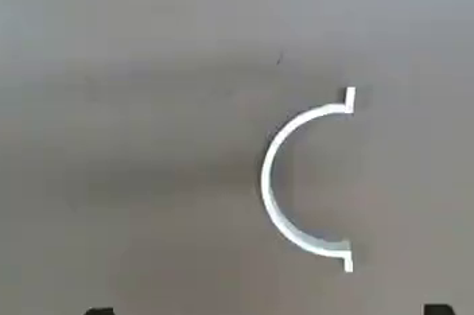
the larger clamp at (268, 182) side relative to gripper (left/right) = left
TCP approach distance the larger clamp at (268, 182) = 38.0 cm
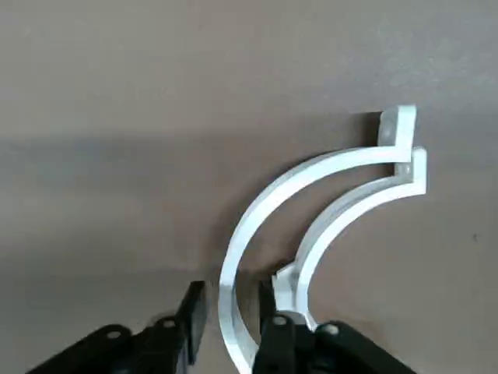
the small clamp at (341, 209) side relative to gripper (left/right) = right
